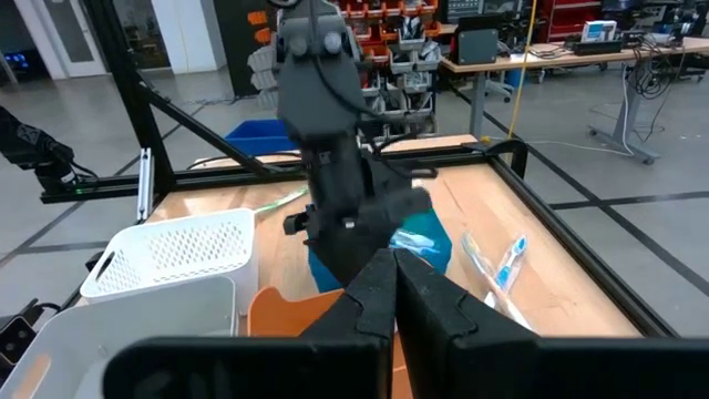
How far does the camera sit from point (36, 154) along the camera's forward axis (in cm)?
74.5

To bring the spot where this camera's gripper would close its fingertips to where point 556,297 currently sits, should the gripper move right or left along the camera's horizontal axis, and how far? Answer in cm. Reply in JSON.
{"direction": "right", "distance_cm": 24.3}

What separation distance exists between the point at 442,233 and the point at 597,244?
1.74m

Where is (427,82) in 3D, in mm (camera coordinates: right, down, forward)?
(449, -749, 2260)

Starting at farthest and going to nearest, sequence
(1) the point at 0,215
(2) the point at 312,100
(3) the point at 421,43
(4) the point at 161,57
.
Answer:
(4) the point at 161,57 > (1) the point at 0,215 > (3) the point at 421,43 > (2) the point at 312,100

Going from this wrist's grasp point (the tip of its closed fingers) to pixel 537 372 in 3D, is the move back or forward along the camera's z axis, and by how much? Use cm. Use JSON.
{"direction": "back", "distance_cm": 7.5}

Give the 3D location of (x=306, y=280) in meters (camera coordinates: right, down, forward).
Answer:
(-0.071, 0.114, 0.518)

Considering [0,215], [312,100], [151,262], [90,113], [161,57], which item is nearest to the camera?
[312,100]

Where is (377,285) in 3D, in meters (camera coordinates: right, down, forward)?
(0.005, 0.018, 0.079)

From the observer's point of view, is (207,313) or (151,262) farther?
(151,262)

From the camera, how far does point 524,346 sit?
3.6 cm

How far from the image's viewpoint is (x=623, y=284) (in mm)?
442

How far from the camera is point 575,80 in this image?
4610mm

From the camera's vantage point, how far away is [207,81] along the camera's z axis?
5.20 metres

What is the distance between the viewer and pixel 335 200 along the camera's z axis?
32.8cm

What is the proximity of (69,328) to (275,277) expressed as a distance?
0.791 feet

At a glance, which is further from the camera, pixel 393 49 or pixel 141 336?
pixel 393 49

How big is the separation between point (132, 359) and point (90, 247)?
257.0 cm

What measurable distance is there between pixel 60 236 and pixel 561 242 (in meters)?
2.73

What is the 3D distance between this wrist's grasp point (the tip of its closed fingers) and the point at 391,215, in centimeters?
19.5

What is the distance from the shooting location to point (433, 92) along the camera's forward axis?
7.619ft

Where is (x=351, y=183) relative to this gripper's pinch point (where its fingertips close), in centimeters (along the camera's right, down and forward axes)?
(-1.4, -3.5, 21.7)

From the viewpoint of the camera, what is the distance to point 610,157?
2674 millimetres

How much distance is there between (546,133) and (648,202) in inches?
47.85

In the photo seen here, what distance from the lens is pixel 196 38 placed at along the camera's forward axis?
16.414ft

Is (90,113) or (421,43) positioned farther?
(90,113)

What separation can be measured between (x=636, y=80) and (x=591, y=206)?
3.725 feet
